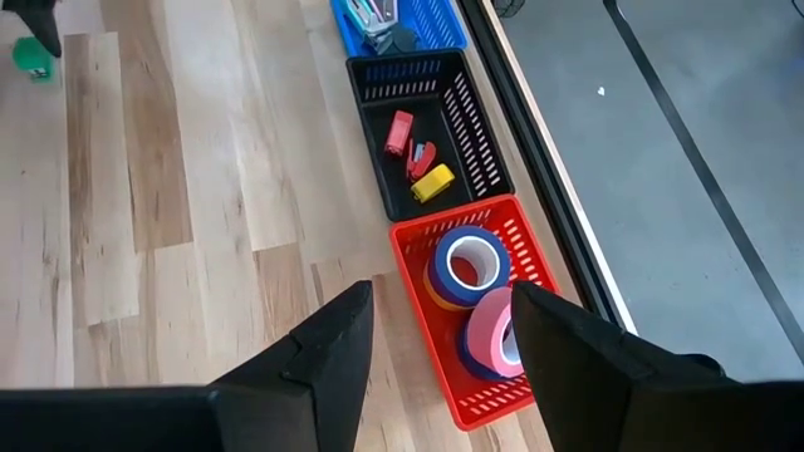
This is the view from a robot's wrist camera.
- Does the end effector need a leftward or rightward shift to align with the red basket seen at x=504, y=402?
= right
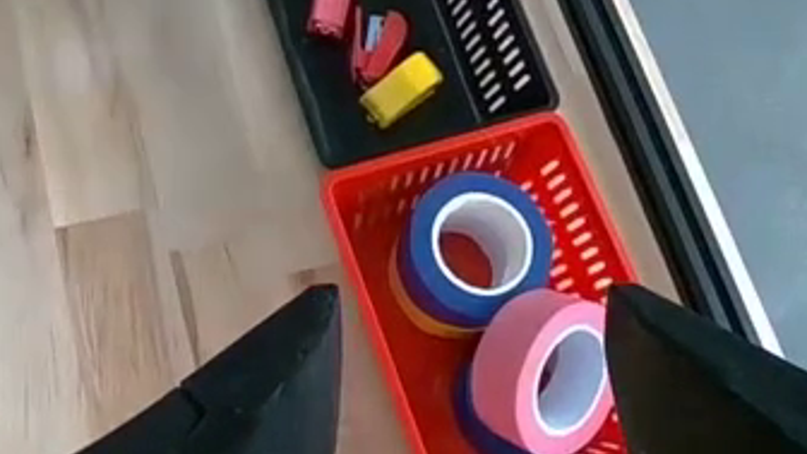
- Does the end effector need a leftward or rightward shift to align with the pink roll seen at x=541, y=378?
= right
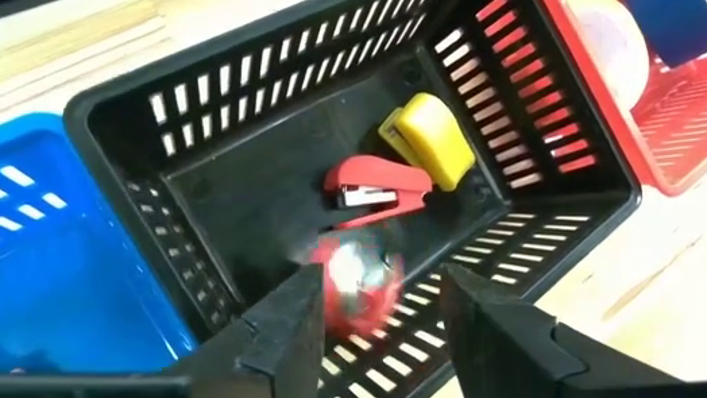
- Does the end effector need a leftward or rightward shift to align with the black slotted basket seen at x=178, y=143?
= left
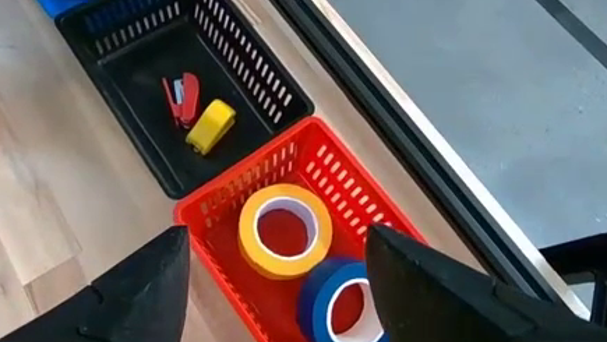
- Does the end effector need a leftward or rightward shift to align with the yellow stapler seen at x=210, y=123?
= left
